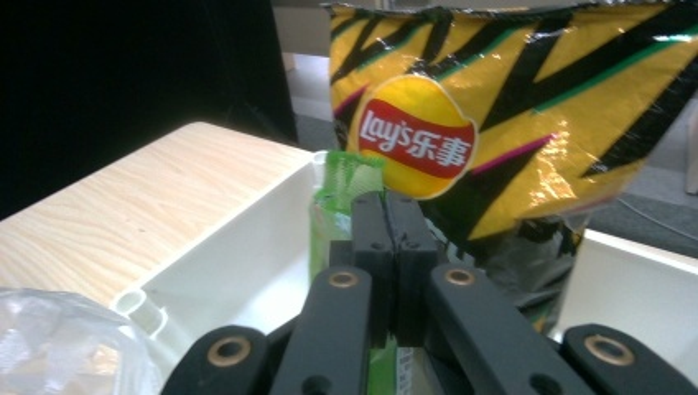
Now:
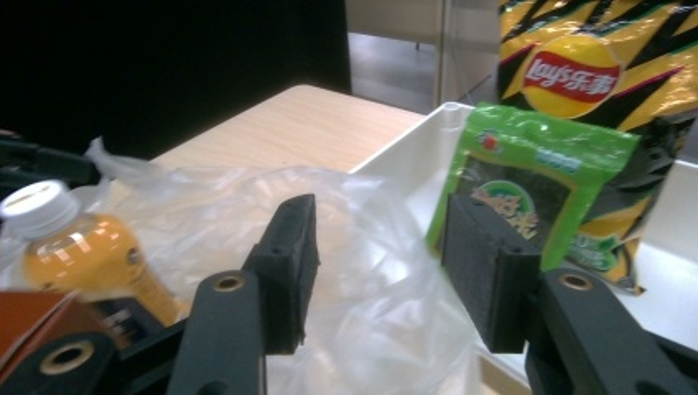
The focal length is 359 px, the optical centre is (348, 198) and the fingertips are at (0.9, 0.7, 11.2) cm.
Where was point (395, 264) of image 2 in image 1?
out of view
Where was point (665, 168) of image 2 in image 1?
[561, 277]
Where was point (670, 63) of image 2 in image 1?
[536, 126]
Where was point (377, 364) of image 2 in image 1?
out of view
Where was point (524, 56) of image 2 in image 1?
[355, 106]
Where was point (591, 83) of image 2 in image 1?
[440, 149]
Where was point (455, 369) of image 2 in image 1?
out of view
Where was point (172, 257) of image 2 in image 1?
out of view
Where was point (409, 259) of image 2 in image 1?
out of view
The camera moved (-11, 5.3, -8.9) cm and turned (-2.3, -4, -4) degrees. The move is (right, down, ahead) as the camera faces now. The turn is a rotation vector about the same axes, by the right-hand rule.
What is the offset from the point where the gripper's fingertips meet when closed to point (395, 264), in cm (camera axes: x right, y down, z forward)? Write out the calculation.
Match in image 1: out of view, so can't triangulate
Depth ≈ 20.6 cm
Right of the camera = (x − centre x) × depth / focal length = (395 − 348) × 20.6 / 359 = 2.7 cm
Down from the camera = (y − centre y) × depth / focal length = (264 − 198) × 20.6 / 359 = 3.8 cm
Offset = (right, down, depth) − fingertips = (2.7, 3.8, 20.6) − (0.9, 0.7, 11.2) = (1.8, 3.1, 9.4) cm
Between the fingers? no
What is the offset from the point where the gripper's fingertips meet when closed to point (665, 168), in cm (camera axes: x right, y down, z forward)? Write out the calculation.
Match in image 1: (561, 277)
Lens distortion: small
Corrected for the turn = (561, 277) rotated by (2.3, 4, 4) degrees = (588, 281)
Shift in y = 281 − 168 = 113 px
Pixels from centre = 281 − 198 = 83 px
Depth = (focal length × move down − pixels from centre × move ahead) / shift = (359 × 5.3 − 83 × (-8.9)) / 113 = (1902.7 − (-738.7)) / 113 = 2641.4 / 113 = 23.4 cm
Right of the camera ≈ 20.9 cm
Down from the camera ≈ -1.9 cm
Offset = (right, down, depth) − fingertips = (20.9, -1.9, 23.4) − (0.9, 0.7, 11.2) = (20.0, -2.6, 12.2) cm
Between the fingers? no
